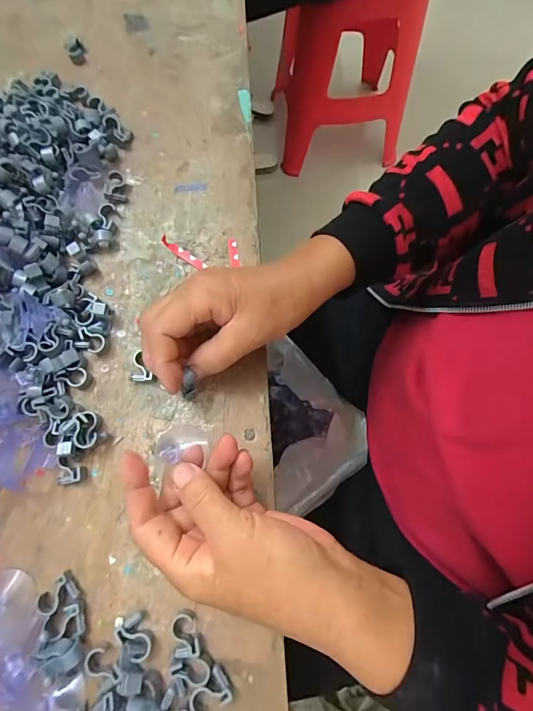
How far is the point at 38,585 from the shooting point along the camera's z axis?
0.25m

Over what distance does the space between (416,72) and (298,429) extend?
1.17m

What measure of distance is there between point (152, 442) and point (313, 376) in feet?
0.89

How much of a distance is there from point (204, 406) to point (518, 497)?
215mm

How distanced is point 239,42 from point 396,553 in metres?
0.58

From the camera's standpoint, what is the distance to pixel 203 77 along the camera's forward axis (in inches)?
14.77

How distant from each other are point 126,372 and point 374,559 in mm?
343

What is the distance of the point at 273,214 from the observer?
4.555 ft

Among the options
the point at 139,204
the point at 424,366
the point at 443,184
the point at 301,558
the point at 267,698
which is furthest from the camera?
the point at 139,204

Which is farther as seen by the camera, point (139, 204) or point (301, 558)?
point (139, 204)

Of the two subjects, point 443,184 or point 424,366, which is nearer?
point 443,184

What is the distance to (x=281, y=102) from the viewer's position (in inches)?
48.17

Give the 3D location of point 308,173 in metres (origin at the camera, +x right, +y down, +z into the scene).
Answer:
(0.140, -0.604, 1.233)

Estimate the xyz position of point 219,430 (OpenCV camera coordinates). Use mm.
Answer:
(-35, 57, 280)

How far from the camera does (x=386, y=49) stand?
3.916 ft

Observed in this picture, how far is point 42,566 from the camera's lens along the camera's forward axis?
25.6cm

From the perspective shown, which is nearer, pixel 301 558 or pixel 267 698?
pixel 301 558

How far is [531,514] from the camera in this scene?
219 millimetres

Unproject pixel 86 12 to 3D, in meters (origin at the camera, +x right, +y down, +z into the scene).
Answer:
(-0.200, -0.380, 0.411)

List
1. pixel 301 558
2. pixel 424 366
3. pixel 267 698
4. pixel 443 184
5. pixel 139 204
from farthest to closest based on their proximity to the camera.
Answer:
pixel 139 204, pixel 424 366, pixel 443 184, pixel 267 698, pixel 301 558

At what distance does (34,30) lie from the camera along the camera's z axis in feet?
1.33

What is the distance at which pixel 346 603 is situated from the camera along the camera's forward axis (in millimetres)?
179

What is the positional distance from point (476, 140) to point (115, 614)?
410 mm
